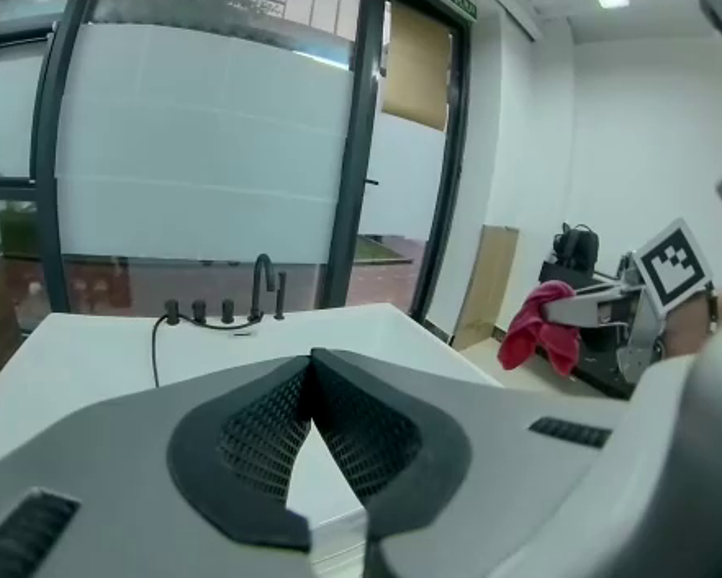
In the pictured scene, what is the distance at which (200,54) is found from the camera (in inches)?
25.62

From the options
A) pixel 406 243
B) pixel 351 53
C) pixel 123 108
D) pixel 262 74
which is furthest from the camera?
pixel 406 243

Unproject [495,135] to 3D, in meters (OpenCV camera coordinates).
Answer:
(1.016, -1.033, 1.500)

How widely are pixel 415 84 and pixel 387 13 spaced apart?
0.519 meters

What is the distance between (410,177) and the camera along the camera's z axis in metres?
1.608

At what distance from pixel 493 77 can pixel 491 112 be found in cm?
28.2

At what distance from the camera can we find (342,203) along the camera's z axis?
1.375m

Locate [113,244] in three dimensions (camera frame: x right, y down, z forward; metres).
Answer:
(-1.178, -0.157, 0.811)

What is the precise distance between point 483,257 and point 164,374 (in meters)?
1.998

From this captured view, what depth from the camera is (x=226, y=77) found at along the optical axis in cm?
77.3

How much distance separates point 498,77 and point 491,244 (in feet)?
4.106

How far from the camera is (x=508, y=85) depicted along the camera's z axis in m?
1.388

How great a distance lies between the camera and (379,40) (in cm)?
103.1

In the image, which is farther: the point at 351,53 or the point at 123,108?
the point at 351,53

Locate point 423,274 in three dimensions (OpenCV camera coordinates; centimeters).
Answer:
(51.9, -11.4, 208.9)

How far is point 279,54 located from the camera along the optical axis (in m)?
0.846

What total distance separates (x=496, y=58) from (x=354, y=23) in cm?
114.3

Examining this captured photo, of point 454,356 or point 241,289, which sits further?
point 241,289

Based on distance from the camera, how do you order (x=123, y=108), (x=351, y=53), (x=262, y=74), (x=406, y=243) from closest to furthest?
(x=123, y=108)
(x=262, y=74)
(x=351, y=53)
(x=406, y=243)

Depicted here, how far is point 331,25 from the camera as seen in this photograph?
89.8cm

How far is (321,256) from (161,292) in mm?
955

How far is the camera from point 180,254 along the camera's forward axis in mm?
1030
